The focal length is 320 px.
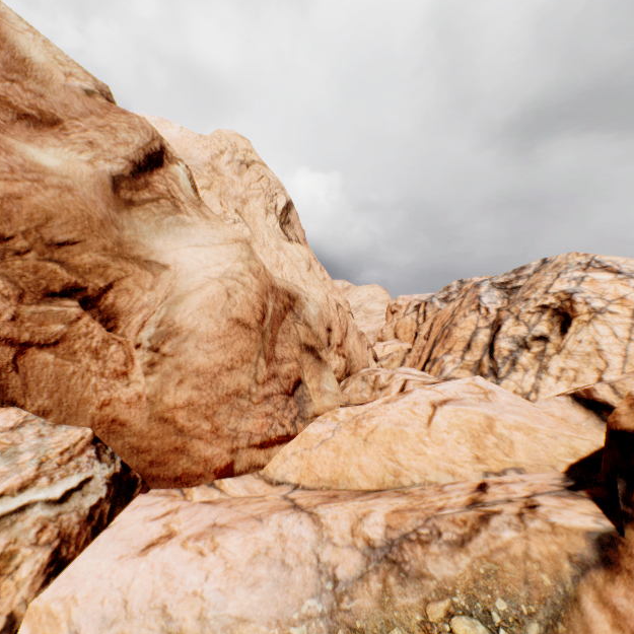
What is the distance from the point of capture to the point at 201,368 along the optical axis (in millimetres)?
8294

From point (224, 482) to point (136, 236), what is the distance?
23.4ft

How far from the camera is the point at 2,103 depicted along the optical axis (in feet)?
25.8

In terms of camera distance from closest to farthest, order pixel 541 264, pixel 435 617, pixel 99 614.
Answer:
pixel 435 617
pixel 99 614
pixel 541 264

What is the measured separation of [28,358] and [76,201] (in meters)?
3.79

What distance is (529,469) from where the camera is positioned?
23.7ft

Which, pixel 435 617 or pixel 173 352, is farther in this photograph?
pixel 173 352

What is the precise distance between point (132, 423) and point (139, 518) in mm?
2031

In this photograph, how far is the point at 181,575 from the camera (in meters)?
5.52

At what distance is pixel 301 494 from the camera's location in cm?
791

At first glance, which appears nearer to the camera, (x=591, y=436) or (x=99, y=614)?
(x=99, y=614)

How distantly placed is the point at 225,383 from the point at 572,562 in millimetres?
7390

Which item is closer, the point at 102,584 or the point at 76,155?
the point at 102,584

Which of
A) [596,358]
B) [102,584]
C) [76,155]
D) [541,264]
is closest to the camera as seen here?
[102,584]

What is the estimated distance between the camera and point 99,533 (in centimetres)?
651

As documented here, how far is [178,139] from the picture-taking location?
61.1 ft

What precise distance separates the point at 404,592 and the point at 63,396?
7.47 metres

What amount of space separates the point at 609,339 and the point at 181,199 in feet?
67.4

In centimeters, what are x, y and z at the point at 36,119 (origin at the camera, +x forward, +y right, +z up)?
(819, -706, 497)

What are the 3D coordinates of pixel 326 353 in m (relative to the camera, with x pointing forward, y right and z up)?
(13.35, 0.37, -1.50)

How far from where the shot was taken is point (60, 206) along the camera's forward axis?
761cm

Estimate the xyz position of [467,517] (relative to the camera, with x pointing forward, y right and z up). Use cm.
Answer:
(471, 219, -293)

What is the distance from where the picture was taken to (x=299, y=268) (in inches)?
669
